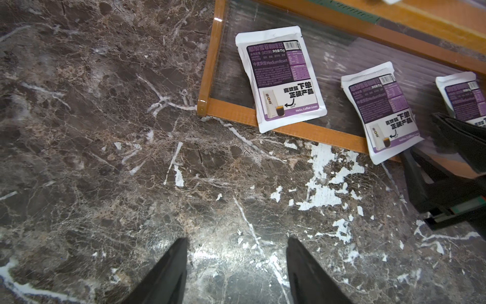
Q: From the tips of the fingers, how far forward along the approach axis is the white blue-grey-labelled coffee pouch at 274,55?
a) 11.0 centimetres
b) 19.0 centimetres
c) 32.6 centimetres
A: b
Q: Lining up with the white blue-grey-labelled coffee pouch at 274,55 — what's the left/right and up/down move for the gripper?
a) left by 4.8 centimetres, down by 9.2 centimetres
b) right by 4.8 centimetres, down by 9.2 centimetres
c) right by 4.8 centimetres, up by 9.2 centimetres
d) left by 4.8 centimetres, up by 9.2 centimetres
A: c
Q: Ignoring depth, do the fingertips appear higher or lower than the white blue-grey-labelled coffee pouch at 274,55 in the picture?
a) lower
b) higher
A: a
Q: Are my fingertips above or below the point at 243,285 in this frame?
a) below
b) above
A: b
